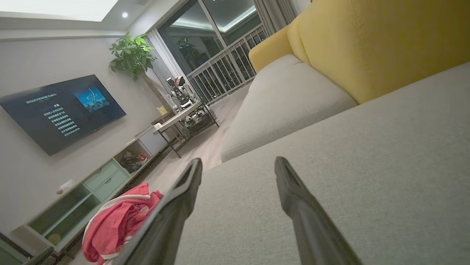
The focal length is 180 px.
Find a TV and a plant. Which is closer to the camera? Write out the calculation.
TV: pixel (62, 110), depth: about 198.2 cm
Plant: pixel (132, 55), depth: about 283.4 cm
Compare the depths: 198.2 < 283.4
Closer: TV
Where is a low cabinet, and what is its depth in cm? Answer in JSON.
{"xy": [80, 191], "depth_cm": 179.2}
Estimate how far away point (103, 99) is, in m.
2.44
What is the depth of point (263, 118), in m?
0.74
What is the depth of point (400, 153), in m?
0.25
